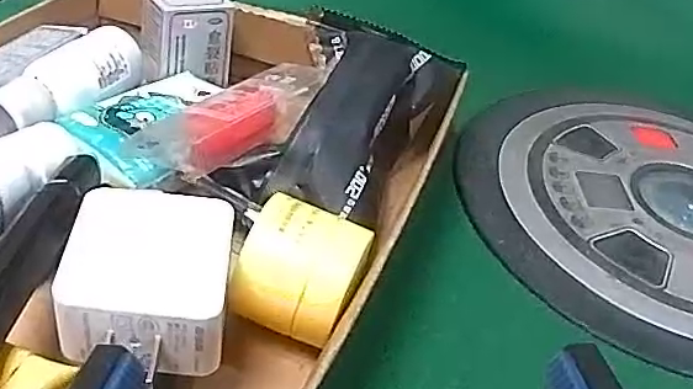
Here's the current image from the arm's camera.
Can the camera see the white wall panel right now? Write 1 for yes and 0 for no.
0
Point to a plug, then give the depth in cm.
column 141, row 278, 19.1 cm
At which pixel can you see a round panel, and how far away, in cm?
column 677, row 241, 30.4 cm
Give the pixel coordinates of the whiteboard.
Not found
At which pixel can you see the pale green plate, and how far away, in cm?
Pale green plate not found
